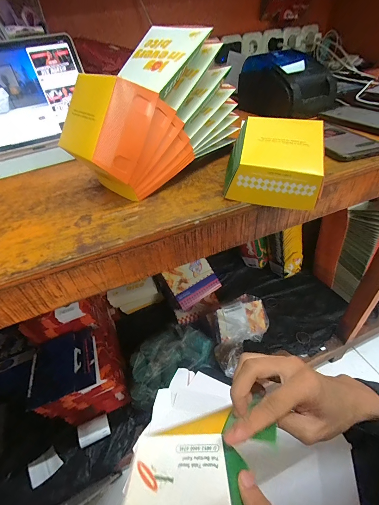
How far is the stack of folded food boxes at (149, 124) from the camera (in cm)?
34.3
